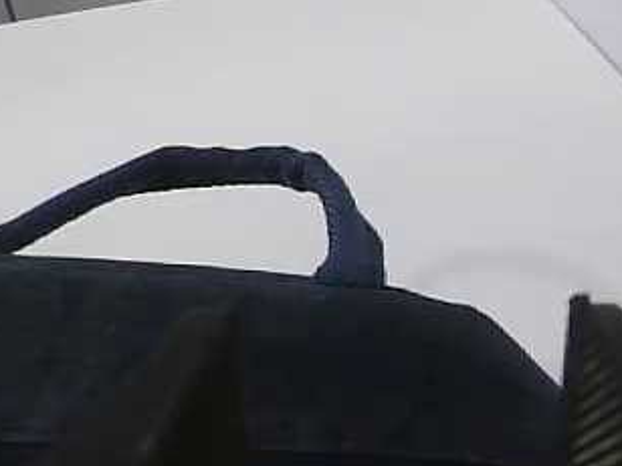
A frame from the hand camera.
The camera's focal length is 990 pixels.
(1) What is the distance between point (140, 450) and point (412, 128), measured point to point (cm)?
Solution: 56.5
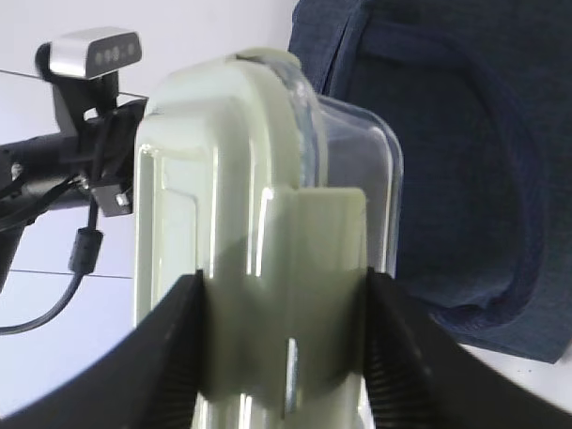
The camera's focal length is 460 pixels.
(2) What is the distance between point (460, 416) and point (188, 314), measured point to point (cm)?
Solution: 5.3
